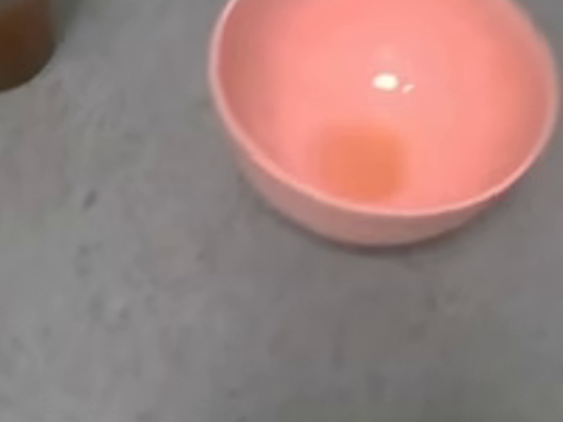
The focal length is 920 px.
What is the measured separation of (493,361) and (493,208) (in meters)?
0.082

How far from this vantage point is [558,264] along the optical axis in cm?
44.6

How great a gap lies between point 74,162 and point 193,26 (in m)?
0.105

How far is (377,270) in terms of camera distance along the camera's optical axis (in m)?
0.434

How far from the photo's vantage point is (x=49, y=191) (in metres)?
0.438

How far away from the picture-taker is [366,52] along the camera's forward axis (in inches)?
18.42

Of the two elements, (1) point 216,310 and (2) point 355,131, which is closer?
(1) point 216,310

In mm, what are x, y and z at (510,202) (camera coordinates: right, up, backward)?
(112, 3, -463)

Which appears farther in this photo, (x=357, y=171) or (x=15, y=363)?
(x=357, y=171)

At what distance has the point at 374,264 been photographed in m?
0.436

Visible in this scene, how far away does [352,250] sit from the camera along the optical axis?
1.438ft

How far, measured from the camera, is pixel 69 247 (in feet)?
1.389

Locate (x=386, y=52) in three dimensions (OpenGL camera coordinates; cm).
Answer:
(5.1, 7.7, -46.8)

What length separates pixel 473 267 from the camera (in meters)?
0.440

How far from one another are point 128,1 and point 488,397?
279 millimetres

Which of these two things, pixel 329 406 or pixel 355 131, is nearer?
pixel 329 406

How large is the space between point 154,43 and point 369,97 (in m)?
0.117

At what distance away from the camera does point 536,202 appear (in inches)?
18.28

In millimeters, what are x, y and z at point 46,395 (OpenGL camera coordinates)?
(-101, -79, -384)

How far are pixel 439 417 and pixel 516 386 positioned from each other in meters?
0.039

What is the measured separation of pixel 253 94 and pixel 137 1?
0.370 feet
